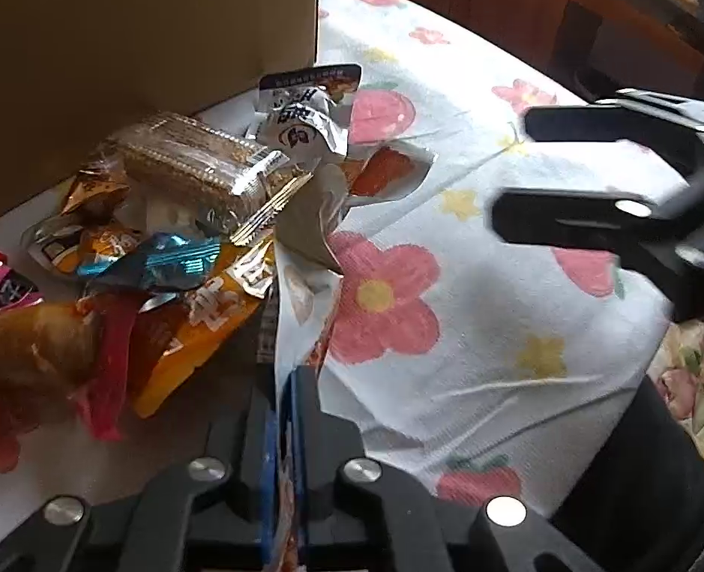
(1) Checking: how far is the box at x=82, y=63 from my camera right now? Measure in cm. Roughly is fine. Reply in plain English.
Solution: From the viewpoint of this photo, the box at x=82, y=63 is 19 centimetres away.
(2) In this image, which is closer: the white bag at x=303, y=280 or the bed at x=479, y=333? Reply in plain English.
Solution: Looking at the white bag at x=303, y=280 and the bed at x=479, y=333, the camera sits closer to the white bag.
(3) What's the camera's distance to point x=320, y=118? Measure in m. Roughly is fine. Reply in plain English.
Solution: The distance between the lens and point x=320, y=118 is 0.23 metres.
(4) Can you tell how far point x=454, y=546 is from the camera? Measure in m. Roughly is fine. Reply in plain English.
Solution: Seen from the camera, point x=454, y=546 lies at a depth of 0.07 metres.
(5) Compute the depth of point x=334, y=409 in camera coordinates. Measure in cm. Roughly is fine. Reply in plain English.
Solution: From the lens, point x=334, y=409 is about 18 centimetres away.
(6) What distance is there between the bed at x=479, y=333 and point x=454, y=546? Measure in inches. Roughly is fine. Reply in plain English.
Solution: Point x=454, y=546 lies at a distance from the bed at x=479, y=333 of about 6 inches.
